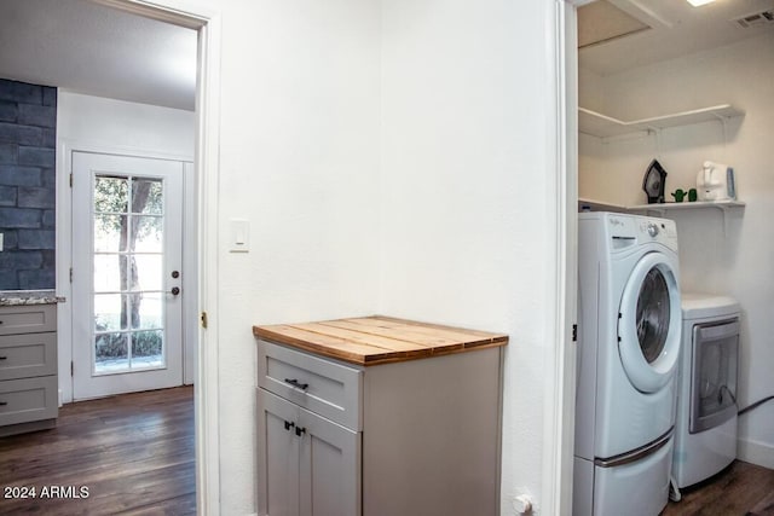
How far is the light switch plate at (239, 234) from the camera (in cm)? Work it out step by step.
Opposite edges: (239, 219), (239, 253)
True size: about 12.6 cm
Size in the image = 253 - 219 = 34 px
Focal length: about 500 px
Depth = focal length * true size / size in the image = 500 * 12.6 / 34 = 185.3 cm
